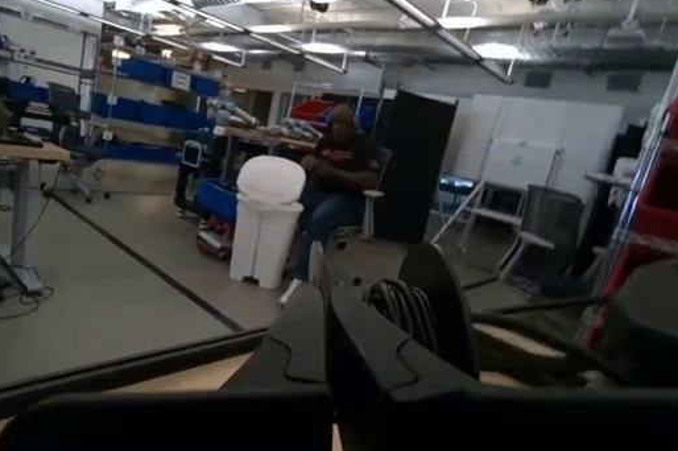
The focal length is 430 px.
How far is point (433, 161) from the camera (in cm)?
404.9
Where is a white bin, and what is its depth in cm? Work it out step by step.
Location: (269, 214)
Opposite edges: (237, 219), (296, 225)
Apparent size = sqrt((296 - 237)^2 + (225 - 219)^2) = 59 px
Actual size: about 40.8 cm
Depth = focal length * actual size / apparent size = 430 * 40.8 / 59 = 297.4 cm
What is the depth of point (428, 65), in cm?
512.5
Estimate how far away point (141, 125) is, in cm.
525.0
